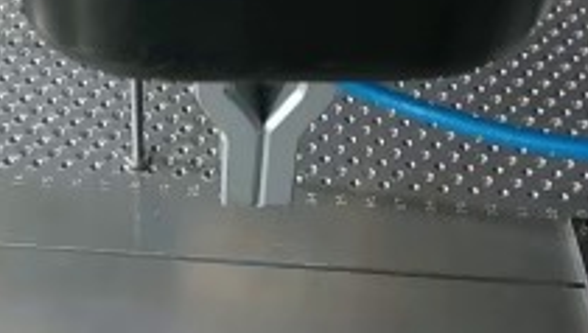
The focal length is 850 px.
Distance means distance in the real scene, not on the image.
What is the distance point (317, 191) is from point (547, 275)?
0.499 ft

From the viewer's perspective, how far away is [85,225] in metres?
0.54

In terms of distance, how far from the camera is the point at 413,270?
0.55 meters

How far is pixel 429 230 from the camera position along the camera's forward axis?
0.58m

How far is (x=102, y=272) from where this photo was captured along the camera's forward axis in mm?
523

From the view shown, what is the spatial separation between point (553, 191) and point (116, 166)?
0.30m

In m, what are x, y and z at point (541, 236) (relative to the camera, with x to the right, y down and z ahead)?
(0.160, 0.045, 0.585)

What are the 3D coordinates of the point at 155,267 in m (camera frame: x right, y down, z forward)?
(-0.087, 0.063, 0.530)

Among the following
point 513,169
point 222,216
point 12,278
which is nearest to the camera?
point 12,278

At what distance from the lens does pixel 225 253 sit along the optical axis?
0.54 metres

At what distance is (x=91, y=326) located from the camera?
499 mm

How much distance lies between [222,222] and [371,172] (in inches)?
4.49

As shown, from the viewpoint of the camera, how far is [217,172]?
0.58 m

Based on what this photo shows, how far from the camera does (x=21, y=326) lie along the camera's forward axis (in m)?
0.49

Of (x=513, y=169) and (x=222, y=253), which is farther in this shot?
(x=513, y=169)

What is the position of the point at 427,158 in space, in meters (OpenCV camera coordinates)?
(0.093, -0.006, 0.618)

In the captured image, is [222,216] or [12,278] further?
[222,216]

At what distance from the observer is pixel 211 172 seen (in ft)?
1.92

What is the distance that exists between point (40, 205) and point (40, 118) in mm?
80

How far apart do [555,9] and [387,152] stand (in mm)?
234

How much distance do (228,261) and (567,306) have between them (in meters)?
0.21

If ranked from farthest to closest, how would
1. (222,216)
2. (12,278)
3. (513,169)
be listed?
1. (513,169)
2. (222,216)
3. (12,278)
